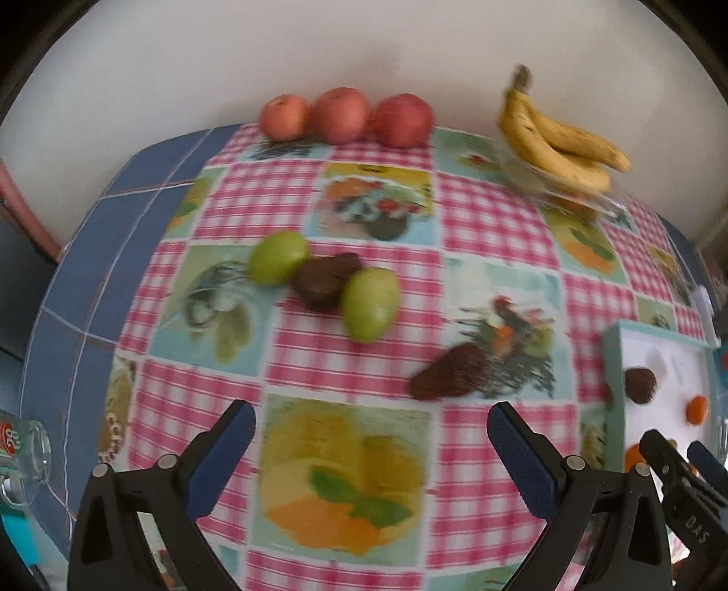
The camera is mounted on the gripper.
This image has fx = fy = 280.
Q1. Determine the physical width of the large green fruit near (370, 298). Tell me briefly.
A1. To grasp the large green fruit near (370, 298), the gripper must open about 3.8 cm.

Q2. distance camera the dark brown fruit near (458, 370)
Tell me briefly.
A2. The dark brown fruit near (458, 370) appears at a camera distance of 16.4 cm.

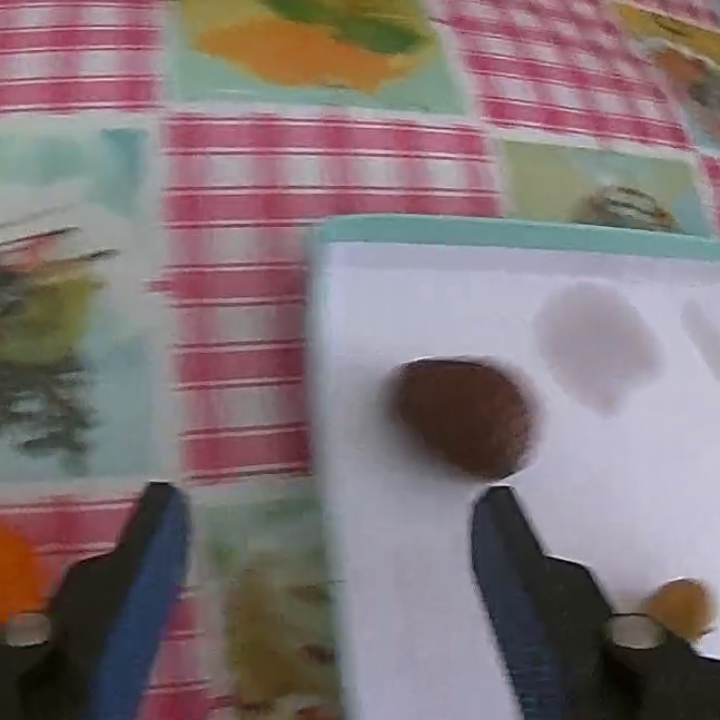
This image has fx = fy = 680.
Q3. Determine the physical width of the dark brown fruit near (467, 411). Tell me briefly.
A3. To grasp the dark brown fruit near (467, 411), the gripper must open about 3.0 cm.

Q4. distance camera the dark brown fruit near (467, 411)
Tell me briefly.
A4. The dark brown fruit near (467, 411) appears at a camera distance of 18.7 cm.

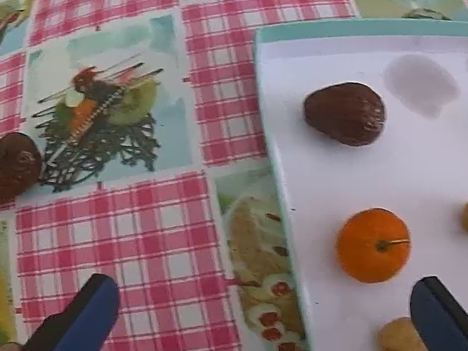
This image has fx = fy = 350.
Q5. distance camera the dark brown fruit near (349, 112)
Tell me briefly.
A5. The dark brown fruit near (349, 112) appears at a camera distance of 17.8 cm.

